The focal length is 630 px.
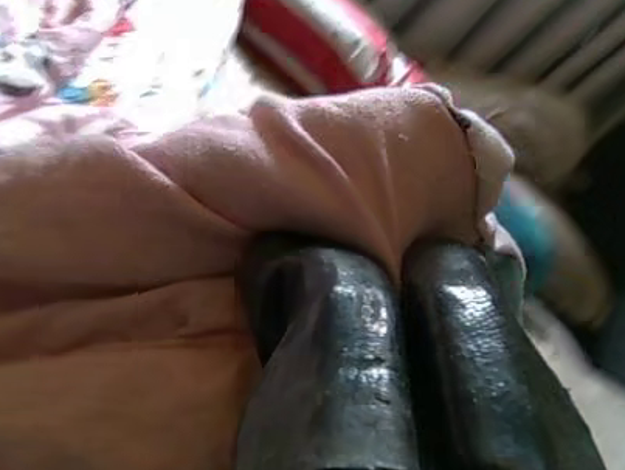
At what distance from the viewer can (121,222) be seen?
0.100 metres

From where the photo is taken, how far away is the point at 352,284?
0.072 metres

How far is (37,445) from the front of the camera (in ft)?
0.301

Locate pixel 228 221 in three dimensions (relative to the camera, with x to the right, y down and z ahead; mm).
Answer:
(-13, -2, 96)

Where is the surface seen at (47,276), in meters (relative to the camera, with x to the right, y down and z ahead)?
(-0.043, 0.007, 0.102)

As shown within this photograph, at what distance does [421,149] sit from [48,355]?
2.64 inches

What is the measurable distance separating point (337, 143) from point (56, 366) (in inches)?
2.19

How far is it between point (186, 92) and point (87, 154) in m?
0.835

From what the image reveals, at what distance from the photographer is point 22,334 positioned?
0.101 meters

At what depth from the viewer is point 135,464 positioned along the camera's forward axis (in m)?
0.090

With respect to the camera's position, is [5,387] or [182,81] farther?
[182,81]

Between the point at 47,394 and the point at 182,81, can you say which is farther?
the point at 182,81

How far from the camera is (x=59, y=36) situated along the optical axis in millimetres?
784

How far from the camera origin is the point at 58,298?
0.104 metres

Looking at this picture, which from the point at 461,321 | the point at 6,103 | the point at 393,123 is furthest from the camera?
the point at 6,103

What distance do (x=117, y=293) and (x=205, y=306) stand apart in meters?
0.016

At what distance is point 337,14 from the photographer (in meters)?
1.120

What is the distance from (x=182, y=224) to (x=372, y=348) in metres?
0.046

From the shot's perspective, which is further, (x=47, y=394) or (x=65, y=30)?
(x=65, y=30)

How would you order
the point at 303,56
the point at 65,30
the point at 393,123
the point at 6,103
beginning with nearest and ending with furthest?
1. the point at 393,123
2. the point at 6,103
3. the point at 65,30
4. the point at 303,56

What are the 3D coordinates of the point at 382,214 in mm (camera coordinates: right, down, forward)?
(10, -3, 88)

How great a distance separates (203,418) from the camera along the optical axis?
3.61 inches

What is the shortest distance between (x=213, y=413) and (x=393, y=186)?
4.2cm
